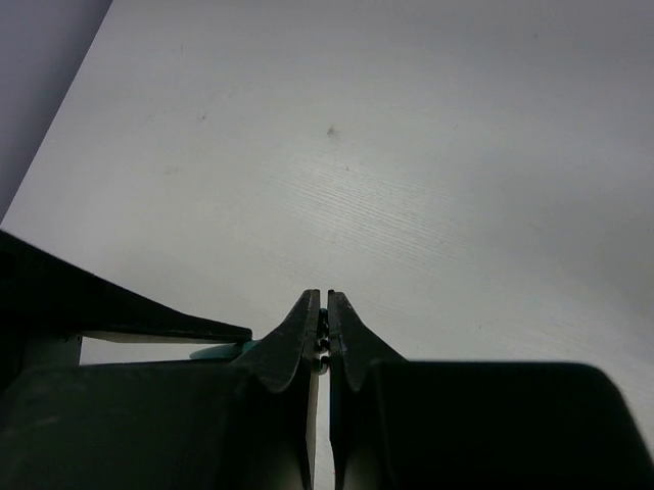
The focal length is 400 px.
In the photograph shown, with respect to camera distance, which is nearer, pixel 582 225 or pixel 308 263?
pixel 582 225

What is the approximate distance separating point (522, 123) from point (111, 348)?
1.802 ft

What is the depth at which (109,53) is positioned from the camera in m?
0.646

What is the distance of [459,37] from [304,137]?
21.2 cm

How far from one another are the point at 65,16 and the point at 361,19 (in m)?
0.504

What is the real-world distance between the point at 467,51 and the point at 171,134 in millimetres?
397

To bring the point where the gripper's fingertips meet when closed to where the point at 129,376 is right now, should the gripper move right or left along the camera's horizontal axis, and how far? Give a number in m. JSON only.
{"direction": "left", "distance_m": 0.017}

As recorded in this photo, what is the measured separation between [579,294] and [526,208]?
0.092m

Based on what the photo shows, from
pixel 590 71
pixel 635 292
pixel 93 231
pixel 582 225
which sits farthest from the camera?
pixel 93 231

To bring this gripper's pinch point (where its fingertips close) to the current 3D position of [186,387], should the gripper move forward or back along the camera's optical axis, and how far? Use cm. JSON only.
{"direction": "back", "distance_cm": 11.6}

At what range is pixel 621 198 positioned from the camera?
368 millimetres

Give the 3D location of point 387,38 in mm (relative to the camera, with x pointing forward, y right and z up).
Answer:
(486, 78, 250)

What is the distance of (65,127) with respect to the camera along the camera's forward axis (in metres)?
0.639

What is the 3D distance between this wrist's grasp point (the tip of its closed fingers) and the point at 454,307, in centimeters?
27.9

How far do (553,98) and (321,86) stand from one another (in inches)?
10.23

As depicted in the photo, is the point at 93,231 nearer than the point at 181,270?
No

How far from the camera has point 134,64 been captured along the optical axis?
620 millimetres

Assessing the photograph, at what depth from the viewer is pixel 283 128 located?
50.4 cm

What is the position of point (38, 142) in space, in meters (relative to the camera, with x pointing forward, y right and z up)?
(0.677, -0.486, 0.172)

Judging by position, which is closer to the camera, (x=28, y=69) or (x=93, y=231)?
(x=93, y=231)

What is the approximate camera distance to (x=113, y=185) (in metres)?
0.575

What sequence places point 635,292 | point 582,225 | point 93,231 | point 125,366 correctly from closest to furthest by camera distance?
point 125,366, point 635,292, point 582,225, point 93,231

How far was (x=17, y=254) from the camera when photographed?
0.115 meters

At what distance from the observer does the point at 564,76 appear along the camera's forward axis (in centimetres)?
41.0

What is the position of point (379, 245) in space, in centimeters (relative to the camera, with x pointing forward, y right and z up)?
(43.2, 6.0, -0.2)

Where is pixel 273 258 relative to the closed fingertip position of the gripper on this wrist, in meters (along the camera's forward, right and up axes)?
(0.319, -0.058, 0.003)

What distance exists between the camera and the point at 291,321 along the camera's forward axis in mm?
110
